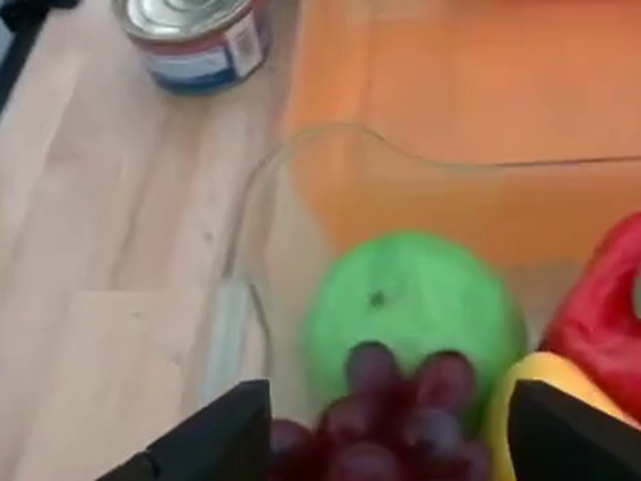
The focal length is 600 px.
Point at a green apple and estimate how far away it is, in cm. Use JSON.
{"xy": [411, 295], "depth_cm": 18.7}
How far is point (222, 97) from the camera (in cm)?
34.8
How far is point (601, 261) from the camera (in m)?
0.188
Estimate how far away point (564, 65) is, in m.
0.322
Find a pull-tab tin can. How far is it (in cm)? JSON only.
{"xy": [189, 6], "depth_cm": 32.5}
